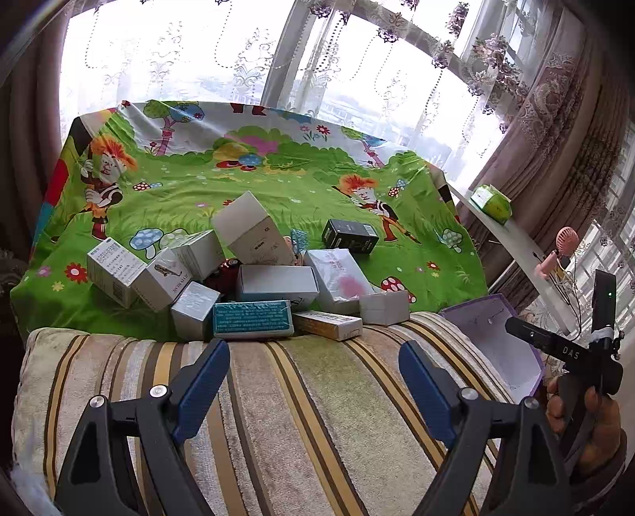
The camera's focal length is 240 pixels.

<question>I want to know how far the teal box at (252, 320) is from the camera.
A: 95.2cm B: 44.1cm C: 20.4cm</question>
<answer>C</answer>
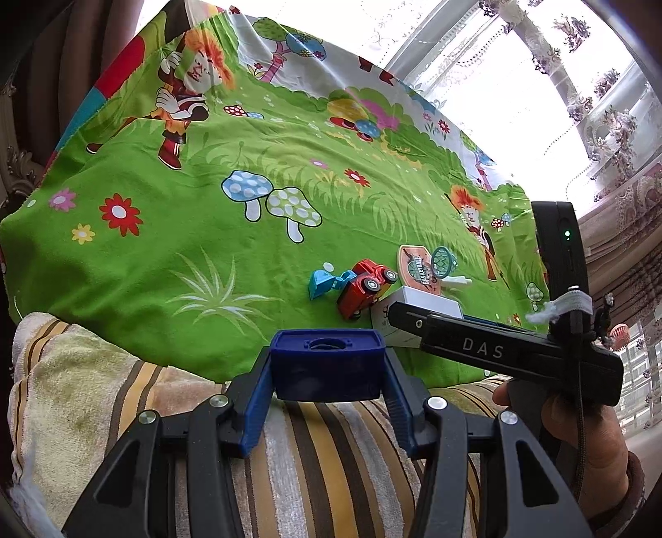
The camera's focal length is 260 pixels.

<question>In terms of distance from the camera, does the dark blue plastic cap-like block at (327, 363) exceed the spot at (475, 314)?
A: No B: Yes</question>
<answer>A</answer>
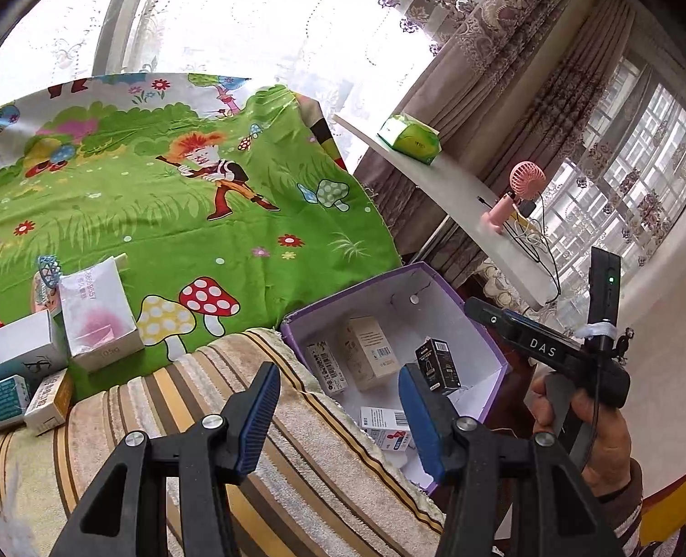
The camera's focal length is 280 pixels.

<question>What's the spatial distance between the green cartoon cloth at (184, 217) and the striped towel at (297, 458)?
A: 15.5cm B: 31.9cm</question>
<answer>B</answer>
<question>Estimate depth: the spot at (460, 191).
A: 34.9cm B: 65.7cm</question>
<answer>B</answer>
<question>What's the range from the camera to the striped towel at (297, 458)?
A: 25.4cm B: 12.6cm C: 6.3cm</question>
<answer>B</answer>
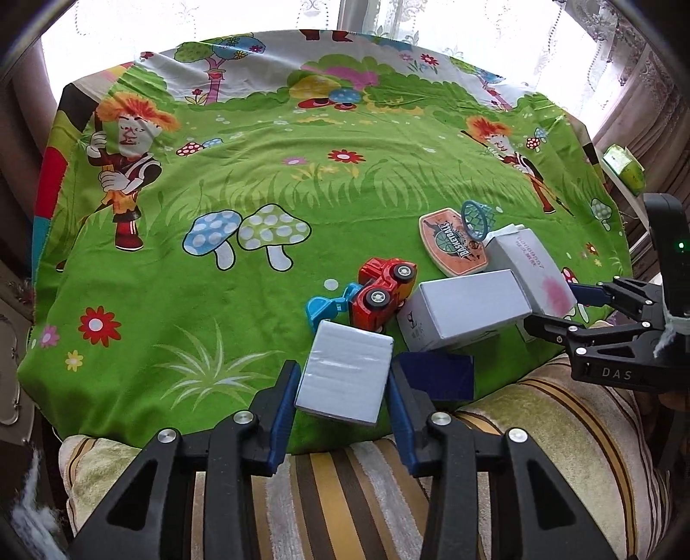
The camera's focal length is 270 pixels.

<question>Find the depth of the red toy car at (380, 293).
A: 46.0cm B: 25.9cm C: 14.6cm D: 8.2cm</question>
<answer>C</answer>
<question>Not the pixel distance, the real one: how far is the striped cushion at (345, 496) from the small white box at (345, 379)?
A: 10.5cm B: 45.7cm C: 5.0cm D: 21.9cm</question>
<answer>C</answer>
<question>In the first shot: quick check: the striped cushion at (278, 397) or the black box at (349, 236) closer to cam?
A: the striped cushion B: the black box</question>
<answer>A</answer>
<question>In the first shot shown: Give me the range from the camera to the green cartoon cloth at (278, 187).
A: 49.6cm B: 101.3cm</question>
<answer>A</answer>
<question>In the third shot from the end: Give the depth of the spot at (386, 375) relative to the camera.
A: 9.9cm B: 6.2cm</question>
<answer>A</answer>
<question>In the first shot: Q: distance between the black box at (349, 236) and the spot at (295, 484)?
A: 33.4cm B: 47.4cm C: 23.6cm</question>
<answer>A</answer>
